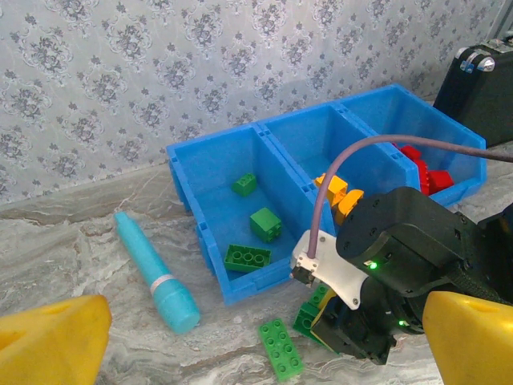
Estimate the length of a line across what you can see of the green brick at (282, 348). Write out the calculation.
True size ≈ 3.2 cm
Endpoints: (268, 355), (293, 344)
Size in the image = √((293 − 268)² + (355 − 344)²) = 27 px
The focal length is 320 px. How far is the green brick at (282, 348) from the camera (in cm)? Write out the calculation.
Depth = focal length × true size / size in the image = 320 × 3.2 / 27 = 37.9 cm
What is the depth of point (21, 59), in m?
0.440
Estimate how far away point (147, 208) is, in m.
0.546
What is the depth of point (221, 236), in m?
0.501
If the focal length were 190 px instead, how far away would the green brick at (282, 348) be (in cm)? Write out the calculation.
Depth = focal length × true size / size in the image = 190 × 3.2 / 27 = 22.5 cm
